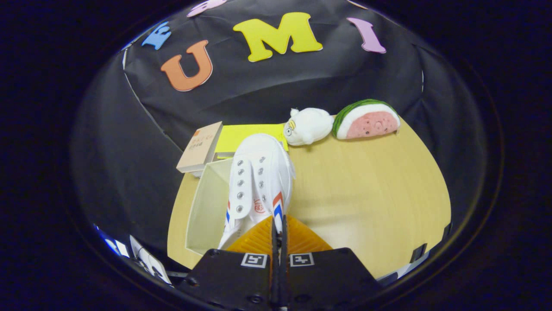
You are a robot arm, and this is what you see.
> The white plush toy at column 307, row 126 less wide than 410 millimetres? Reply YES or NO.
YES
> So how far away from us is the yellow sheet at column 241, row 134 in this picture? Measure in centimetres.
52.0 centimetres
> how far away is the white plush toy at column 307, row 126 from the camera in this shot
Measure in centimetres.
45.8 centimetres
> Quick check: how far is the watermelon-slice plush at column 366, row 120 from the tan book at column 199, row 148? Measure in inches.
25.3 inches
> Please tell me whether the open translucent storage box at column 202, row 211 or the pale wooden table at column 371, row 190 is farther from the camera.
the pale wooden table
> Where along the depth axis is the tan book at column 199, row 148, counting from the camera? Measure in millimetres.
491 millimetres
